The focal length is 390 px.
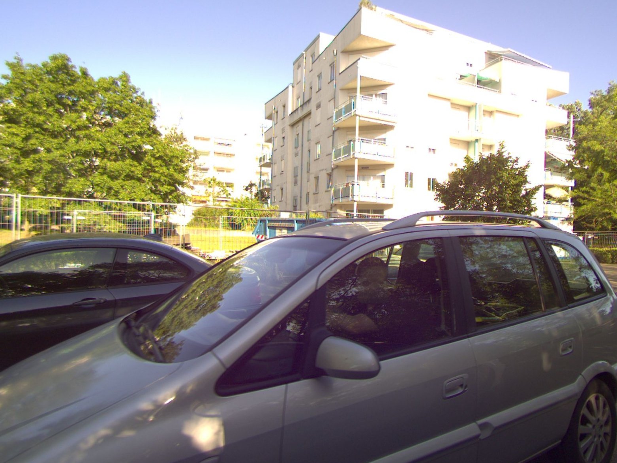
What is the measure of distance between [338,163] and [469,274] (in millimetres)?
27020

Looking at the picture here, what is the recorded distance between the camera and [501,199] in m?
16.5

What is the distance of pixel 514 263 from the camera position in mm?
2319

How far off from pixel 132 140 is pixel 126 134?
510 cm

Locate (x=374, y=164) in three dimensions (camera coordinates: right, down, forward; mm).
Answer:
(4838, -4601, 27986)

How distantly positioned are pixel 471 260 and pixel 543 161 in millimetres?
41661

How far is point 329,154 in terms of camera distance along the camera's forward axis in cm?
3011

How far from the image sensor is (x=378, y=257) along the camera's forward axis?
2.30 m

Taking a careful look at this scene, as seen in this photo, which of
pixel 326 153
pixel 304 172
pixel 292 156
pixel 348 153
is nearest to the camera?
pixel 348 153

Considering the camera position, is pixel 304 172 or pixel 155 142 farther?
pixel 304 172

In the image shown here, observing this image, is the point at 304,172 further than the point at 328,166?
Yes

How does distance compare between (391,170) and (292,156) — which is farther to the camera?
(292,156)

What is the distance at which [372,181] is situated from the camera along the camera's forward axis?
93.1 ft

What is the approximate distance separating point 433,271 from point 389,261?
1.49 feet

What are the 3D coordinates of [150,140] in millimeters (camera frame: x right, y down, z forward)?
(-10253, -5689, 25575)

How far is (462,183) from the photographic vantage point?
1754 centimetres

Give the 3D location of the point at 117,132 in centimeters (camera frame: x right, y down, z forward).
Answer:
(-1058, -528, 2197)

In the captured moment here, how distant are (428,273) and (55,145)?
23.0 m

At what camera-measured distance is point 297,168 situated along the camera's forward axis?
1475 inches

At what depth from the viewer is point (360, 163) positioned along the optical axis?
2839cm

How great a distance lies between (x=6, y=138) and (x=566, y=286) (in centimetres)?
2673

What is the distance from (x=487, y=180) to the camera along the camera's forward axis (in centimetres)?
1667

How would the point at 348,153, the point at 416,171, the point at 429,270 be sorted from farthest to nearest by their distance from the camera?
1. the point at 416,171
2. the point at 348,153
3. the point at 429,270
